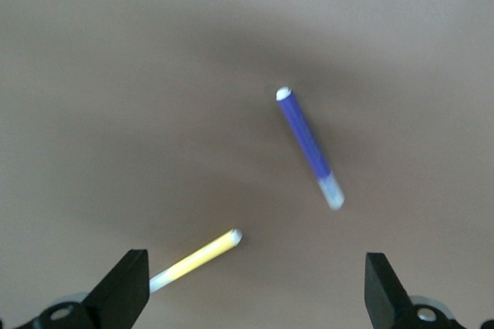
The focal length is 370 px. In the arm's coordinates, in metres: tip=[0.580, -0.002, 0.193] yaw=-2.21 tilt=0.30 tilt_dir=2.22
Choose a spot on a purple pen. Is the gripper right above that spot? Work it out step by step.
Purple pen: pixel (308, 147)
Spot straight below the gripper: (287, 111)
Gap right in the image ~ 0.021 m
Gap up in the image ~ -0.035 m
Image right, in the arm's axes = (cos(yaw), sin(yaw)) = (cos(-2.21), sin(-2.21)) = (-0.597, -0.803)
Image up, in the arm's axes = (-sin(yaw), cos(yaw)) = (0.803, -0.597)
Move = gap right * image right + gap up * image up = 0.021 * (-0.597, -0.803) + (-0.035) * (0.803, -0.597) = (-0.041, 0.004) m
Goal = tip + move = (0.580, -0.002) + (-0.041, 0.004) = (0.539, 0.002) m
Distance to move = sqrt((-0.041)**2 + 0.004**2) = 0.041 m
Lined up (within 0.02 m)? 0.041 >= 0.02, so no
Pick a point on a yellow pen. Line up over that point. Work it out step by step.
Yellow pen: pixel (195, 260)
Spot straight below the gripper: (287, 111)
Gap right in the image ~ -0.104 m
Gap up in the image ~ -0.173 m
Image right, in the arm's axes = (cos(yaw), sin(yaw)) = (cos(-2.21), sin(-2.21)) = (-0.597, -0.803)
Image up, in the arm's axes = (-sin(yaw), cos(yaw)) = (0.803, -0.597)
Move = gap right * image right + gap up * image up = -0.104 * (-0.597, -0.803) + (-0.173) * (0.803, -0.597) = (-0.077, 0.187) m
Goal = tip + move = (0.580, -0.002) + (-0.077, 0.187) = (0.503, 0.185) m
Distance to move = sqrt((-0.077)**2 + 0.187**2) = 0.202 m
Already lined up (within 0.02 m)? 0.202 >= 0.02, so no
